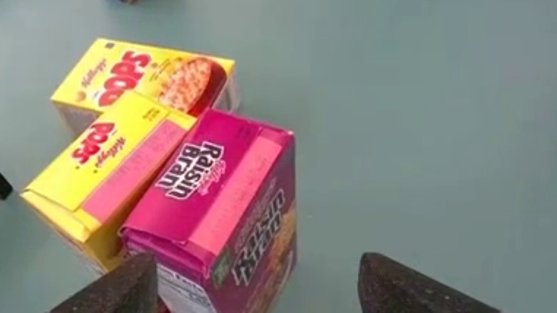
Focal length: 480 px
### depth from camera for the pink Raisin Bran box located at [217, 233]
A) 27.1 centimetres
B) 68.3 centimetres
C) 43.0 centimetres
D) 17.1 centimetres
D

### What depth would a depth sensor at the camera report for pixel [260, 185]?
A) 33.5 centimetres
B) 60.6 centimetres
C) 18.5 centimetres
C

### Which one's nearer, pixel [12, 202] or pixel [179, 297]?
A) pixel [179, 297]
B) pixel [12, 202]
A

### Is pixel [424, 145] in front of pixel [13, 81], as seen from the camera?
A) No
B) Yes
B

